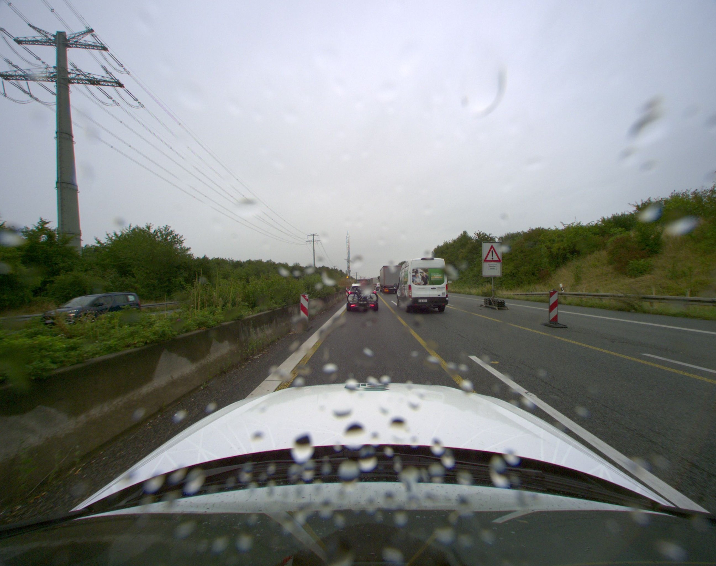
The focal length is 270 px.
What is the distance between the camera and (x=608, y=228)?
27428mm

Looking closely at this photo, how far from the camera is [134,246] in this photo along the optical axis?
3036 cm

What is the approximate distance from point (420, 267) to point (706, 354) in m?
8.90

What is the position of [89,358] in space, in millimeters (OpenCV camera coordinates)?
(-2736, 760, 2679)

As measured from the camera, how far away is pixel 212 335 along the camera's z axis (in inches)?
182

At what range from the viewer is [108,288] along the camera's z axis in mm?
24884

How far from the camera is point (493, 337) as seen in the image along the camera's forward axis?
7.26m

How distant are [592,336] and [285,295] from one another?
29.6 ft

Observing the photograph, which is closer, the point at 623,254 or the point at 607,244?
the point at 623,254

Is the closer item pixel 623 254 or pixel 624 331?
pixel 624 331

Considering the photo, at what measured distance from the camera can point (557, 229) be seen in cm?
3075

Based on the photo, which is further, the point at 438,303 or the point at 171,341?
the point at 438,303

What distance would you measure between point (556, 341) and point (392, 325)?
4770 millimetres

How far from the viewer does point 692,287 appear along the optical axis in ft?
46.4

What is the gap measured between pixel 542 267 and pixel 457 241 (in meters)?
33.9

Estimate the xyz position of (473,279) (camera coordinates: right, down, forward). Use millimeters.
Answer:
(17134, -295, 41585)

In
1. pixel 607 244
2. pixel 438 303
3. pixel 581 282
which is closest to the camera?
pixel 438 303

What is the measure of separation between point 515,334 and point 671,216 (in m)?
27.3

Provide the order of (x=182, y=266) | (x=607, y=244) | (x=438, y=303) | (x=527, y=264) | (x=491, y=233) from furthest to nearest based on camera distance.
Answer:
1. (x=491, y=233)
2. (x=182, y=266)
3. (x=527, y=264)
4. (x=607, y=244)
5. (x=438, y=303)

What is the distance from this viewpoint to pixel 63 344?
2625mm

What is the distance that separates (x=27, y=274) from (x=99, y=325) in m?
23.8

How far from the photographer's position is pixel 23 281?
1803cm

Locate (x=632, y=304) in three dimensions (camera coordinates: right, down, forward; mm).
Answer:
(12525, 1062, 12472)
